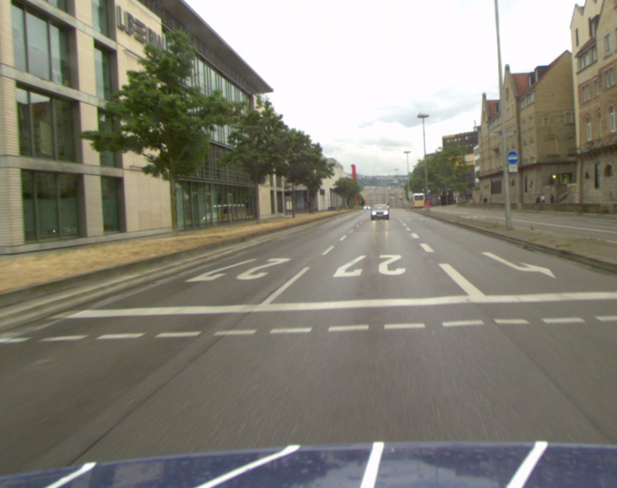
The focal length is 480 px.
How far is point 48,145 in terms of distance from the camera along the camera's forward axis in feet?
83.2

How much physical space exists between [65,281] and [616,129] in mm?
42958

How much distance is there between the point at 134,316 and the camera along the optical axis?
8.34m

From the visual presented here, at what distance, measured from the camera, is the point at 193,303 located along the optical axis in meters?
9.18

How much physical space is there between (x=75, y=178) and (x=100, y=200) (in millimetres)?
1718

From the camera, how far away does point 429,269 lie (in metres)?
11.3

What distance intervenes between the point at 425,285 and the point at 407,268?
270 cm

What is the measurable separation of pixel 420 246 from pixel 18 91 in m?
19.1

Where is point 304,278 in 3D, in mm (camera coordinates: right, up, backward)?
(18, -762, -11404)

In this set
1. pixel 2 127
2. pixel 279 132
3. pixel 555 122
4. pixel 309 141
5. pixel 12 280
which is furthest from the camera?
pixel 555 122

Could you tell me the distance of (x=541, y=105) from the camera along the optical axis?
59.0 metres

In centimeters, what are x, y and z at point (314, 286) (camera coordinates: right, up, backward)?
(23, -86, -1017)

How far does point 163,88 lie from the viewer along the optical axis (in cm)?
2316

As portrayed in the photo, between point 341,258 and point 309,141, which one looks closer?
point 341,258

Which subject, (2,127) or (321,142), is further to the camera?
(321,142)

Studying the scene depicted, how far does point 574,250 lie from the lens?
38.9 ft

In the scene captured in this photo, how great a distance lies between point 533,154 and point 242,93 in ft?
130

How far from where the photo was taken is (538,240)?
14964mm

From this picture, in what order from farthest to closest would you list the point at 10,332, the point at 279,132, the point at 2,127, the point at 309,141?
the point at 309,141 → the point at 279,132 → the point at 2,127 → the point at 10,332

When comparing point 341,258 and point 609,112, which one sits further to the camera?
point 609,112

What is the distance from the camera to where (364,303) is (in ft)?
25.8

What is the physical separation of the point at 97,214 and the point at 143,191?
4.98 meters

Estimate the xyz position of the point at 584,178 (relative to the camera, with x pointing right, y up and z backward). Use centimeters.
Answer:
(2840, 664, -4520)
